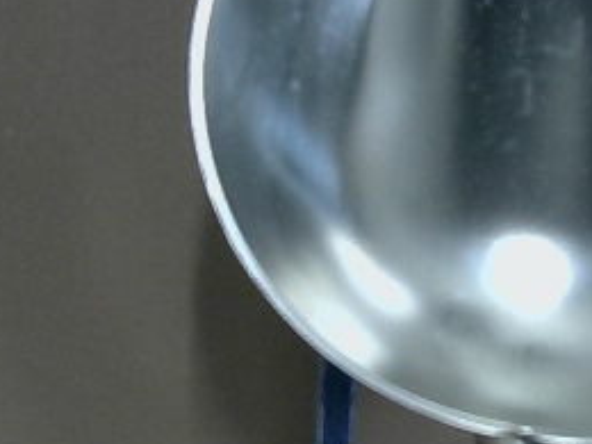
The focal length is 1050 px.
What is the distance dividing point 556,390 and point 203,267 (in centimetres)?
6.6

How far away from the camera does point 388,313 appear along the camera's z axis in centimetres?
15.1

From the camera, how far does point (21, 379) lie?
0.184m

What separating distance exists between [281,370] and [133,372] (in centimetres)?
2.5

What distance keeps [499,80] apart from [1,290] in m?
0.090

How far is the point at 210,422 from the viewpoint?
0.590 feet

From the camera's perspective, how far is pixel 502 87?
0.536 ft

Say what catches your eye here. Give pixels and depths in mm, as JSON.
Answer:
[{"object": "scoop", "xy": [581, 101], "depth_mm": 162}]

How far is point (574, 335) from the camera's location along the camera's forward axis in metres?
0.149

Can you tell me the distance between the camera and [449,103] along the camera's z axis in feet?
0.535

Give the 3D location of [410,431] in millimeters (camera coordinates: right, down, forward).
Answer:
(19, 35, 176)

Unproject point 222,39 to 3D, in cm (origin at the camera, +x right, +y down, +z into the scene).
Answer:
(-1.0, -2.4, 14.9)

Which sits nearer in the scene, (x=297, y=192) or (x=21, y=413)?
(x=297, y=192)

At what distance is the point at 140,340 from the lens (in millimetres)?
182

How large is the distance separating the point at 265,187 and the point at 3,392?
67 millimetres

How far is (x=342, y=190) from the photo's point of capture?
0.157 meters

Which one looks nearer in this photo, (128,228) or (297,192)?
(297,192)
